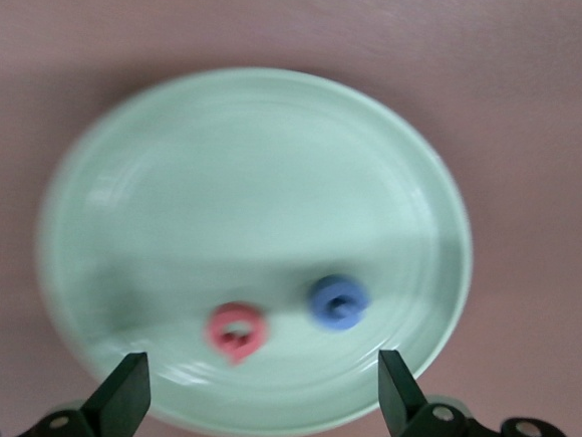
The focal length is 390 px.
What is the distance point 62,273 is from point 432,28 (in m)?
0.198

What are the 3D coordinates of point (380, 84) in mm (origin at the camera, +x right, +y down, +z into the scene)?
(40, -59, 172)

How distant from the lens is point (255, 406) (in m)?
0.225

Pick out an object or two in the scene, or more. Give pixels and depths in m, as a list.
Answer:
- pink letter (235, 331): 0.216 m
- blue letter (337, 300): 0.209 m

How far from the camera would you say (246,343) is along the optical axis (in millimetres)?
216

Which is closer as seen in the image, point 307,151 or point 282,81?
point 282,81

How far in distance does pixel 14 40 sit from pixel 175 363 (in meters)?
0.175

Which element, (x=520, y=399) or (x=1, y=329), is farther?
(x=520, y=399)

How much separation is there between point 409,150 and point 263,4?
0.282 feet

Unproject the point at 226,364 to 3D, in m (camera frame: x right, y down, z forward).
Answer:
(-0.037, 0.084, 0.224)

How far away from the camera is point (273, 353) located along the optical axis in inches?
8.85

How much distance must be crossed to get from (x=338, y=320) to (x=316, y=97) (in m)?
0.118

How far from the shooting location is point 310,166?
0.182 m

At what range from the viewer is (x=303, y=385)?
0.226 m

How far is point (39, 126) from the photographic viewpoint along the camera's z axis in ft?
0.583

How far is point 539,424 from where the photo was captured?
0.314ft

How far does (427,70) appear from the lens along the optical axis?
170 millimetres

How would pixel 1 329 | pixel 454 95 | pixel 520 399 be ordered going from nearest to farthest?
pixel 454 95, pixel 1 329, pixel 520 399
